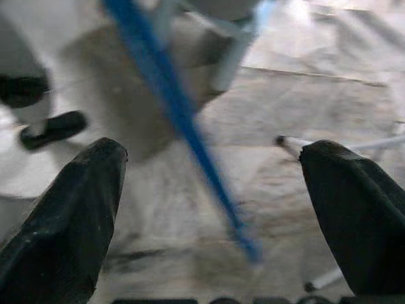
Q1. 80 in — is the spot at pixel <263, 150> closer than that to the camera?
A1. yes

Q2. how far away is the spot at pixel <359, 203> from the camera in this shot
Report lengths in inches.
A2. 2.8 in

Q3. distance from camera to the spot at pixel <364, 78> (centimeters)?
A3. 113.6 cm

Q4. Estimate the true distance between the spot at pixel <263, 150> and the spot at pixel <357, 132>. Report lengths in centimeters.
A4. 40.4 cm

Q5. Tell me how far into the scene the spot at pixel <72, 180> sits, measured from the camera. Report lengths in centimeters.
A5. 6.7 cm

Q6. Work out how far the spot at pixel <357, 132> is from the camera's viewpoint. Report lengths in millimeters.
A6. 1064 mm

